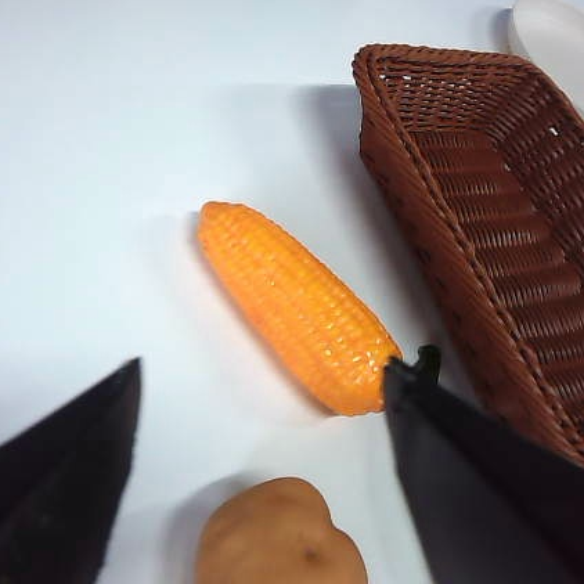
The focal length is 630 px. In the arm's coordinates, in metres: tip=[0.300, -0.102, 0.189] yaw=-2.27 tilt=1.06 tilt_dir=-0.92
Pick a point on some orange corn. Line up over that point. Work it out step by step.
Orange corn: at (334, 345)
Where the gripper would land: (112, 556)
Gap right in the image ≈ 0.083 m
Gap up in the image ≈ 0.087 m
Image right, in the arm's axes = (cos(yaw), sin(yaw)) = (cos(-2.27), sin(-2.27)) = (-0.644, -0.765)
Image up, in the arm's axes = (-sin(yaw), cos(yaw)) = (0.765, -0.644)
Move = gap right × image right + gap up × image up = 0.083 × (-0.644, -0.765) + 0.087 × (0.765, -0.644) = (0.013, -0.120) m
Goal = tip + move = (0.300, -0.102) + (0.013, -0.120) = (0.313, -0.222) m
Distance to move = √(0.013² + (-0.120)²) = 0.121 m
Lined up to begin with (within 0.02 m)? 0.121 ≥ 0.02, so no
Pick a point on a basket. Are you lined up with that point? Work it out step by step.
Basket: at (565, 296)
Where the gripper would land: (112, 556)
Gap right in the image ≈ 0.270 m
Gap up in the image ≈ 0.173 m
Image right, in the arm's axes = (cos(yaw), sin(yaw)) = (cos(-2.27), sin(-2.27)) = (-0.644, -0.765)
Image up, in the arm's axes = (-sin(yaw), cos(yaw)) = (0.765, -0.644)
Move = gap right × image right + gap up × image up = 0.270 × (-0.644, -0.765) + 0.173 × (0.765, -0.644) = (-0.042, -0.318) m
Goal = tip + move = (0.300, -0.102) + (-0.042, -0.318) = (0.258, -0.420) m
Distance to move = √((-0.042)² + (-0.318)²) = 0.321 m
Lined up (within 0.02 m)? 0.321 ≥ 0.02, so no
